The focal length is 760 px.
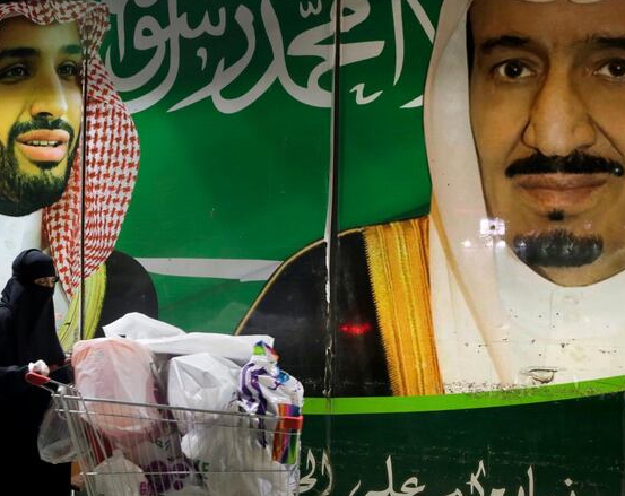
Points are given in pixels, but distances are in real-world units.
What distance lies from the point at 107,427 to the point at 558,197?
2.24 metres

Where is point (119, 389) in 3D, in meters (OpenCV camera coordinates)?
(-0.64, 0.47, 2.53)

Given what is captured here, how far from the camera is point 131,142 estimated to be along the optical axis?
403 cm

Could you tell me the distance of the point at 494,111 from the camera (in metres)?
3.62

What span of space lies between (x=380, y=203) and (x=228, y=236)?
79 centimetres

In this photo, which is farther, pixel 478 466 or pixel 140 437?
pixel 478 466

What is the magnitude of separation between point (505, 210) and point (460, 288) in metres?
0.42

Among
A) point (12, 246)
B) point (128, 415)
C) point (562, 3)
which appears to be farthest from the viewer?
point (12, 246)

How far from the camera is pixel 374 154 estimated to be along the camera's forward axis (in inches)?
146

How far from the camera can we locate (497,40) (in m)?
3.62

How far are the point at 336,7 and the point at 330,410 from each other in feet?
6.55

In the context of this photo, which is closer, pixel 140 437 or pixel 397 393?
pixel 140 437

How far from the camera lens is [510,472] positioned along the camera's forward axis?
3.51 metres

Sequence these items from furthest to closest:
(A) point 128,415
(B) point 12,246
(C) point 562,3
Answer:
(B) point 12,246
(C) point 562,3
(A) point 128,415

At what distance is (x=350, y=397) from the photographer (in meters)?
3.69

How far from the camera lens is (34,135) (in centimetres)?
416

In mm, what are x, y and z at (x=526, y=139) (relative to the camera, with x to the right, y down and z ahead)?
(1004, -509, 3567)

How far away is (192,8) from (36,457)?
234 centimetres

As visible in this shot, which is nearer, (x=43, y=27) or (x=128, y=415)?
(x=128, y=415)

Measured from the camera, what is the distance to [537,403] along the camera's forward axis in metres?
3.49

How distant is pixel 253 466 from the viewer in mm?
2511

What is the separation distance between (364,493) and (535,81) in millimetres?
2127

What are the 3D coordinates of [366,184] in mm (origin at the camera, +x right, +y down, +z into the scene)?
(266, -309, 3722)
